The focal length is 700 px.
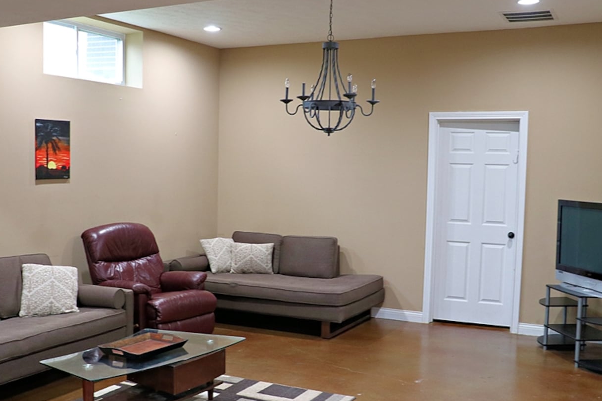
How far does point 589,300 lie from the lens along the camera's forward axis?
6177 mm

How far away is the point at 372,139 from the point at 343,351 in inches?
88.2

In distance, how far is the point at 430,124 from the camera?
6727 mm

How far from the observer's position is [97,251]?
5.63m

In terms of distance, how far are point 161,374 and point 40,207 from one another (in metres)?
2.11

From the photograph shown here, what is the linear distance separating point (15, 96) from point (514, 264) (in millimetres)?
4490

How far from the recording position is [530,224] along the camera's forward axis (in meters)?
6.38

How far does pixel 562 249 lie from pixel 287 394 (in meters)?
2.82

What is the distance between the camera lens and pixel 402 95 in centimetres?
682

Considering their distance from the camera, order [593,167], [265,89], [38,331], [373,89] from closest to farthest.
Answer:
[38,331], [373,89], [593,167], [265,89]

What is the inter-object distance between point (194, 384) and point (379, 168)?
3.45 m

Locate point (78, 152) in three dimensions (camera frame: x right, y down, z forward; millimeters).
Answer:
(-1847, -397, 5761)

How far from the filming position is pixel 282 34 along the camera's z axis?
263 inches

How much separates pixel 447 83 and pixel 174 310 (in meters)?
3.30

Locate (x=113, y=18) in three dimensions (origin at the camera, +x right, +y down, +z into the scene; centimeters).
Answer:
(-159, -155, 592)

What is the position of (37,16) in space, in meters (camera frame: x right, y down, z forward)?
(-1.61, -1.12, 4.23)

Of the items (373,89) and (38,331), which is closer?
(38,331)

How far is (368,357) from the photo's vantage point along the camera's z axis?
551 centimetres

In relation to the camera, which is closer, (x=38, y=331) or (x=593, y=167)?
(x=38, y=331)

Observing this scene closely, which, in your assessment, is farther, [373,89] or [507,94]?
[507,94]

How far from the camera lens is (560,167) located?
6.27 metres

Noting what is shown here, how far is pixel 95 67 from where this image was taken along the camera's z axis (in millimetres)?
6111

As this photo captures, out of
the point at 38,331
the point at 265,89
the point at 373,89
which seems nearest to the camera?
the point at 38,331
